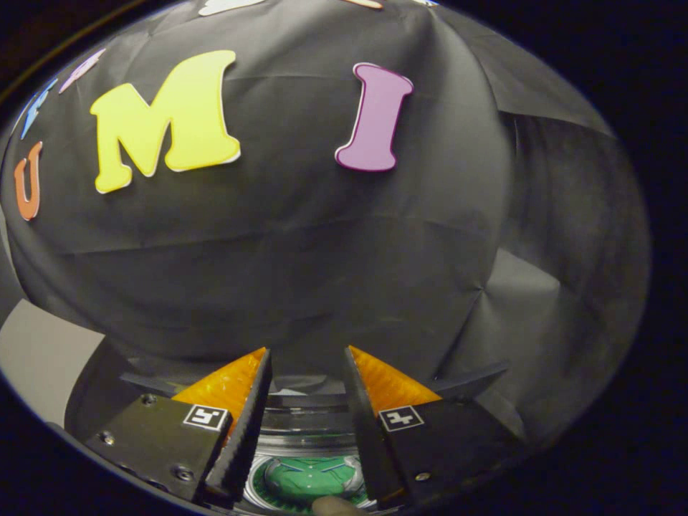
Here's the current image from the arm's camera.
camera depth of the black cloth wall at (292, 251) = 53.7 centimetres
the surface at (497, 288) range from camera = 50.1 centimetres
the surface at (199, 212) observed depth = 40.4 centimetres
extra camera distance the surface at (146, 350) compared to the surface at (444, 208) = 9.2 centimetres
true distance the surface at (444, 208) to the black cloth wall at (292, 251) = 38.9 centimetres
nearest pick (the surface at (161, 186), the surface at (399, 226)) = the surface at (161, 186)
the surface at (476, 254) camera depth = 51.4 centimetres
